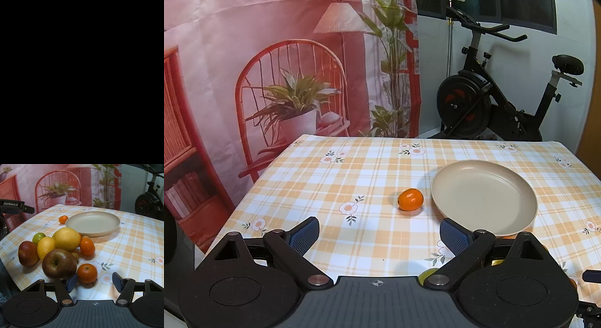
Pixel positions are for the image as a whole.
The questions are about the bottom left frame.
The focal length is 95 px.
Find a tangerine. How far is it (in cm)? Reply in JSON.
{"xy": [87, 273], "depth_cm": 13.7}
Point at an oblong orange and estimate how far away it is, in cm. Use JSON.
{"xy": [87, 246], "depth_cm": 20.9}
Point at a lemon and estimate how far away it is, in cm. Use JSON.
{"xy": [45, 247], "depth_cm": 18.7}
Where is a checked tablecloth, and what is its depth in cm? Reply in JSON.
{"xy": [149, 246], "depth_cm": 24.8}
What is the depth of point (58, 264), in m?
0.147
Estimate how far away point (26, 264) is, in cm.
18.1
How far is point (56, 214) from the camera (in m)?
0.473
